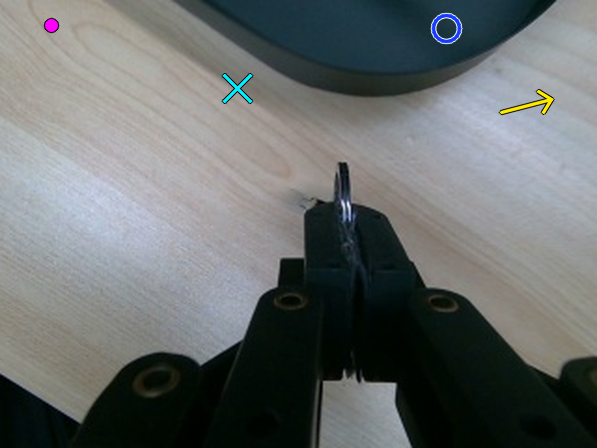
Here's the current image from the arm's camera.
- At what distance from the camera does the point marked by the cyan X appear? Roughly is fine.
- Approximately 16 cm.
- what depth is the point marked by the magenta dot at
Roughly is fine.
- Approximately 16 cm.
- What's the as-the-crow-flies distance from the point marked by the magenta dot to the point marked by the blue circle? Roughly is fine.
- Approximately 16 cm.
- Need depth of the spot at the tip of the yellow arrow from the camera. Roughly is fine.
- Approximately 16 cm.
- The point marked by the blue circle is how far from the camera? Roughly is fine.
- Approximately 16 cm.
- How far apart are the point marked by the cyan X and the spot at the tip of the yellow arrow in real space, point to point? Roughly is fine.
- Approximately 12 cm.
